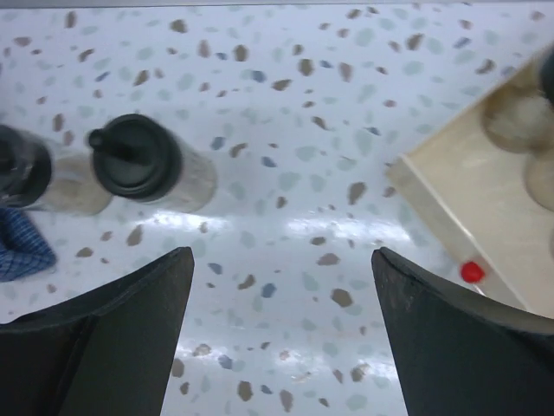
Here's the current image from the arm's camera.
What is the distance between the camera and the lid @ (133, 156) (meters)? 0.236 m
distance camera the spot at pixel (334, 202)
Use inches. 13.2 in
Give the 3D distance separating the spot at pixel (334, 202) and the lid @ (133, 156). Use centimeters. 18.5 cm
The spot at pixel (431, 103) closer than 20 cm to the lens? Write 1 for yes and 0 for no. 0
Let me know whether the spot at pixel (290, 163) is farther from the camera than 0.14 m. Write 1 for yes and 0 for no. 1
